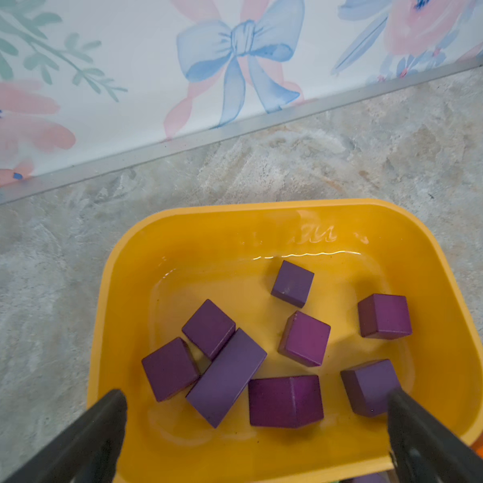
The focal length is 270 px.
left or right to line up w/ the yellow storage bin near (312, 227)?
My answer: right.

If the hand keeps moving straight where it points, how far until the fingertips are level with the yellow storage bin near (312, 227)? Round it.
Still 15 cm.

